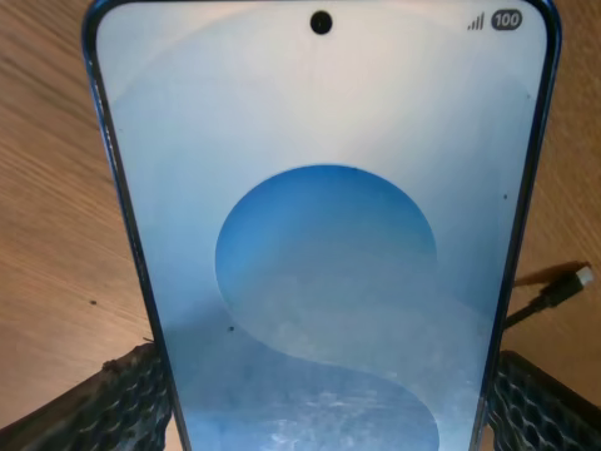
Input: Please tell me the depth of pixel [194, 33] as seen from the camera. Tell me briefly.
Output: 6.6 cm, roughly.
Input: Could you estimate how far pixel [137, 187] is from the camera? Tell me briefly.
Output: Somewhere near 7.8 cm.
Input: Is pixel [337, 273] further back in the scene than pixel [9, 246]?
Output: No
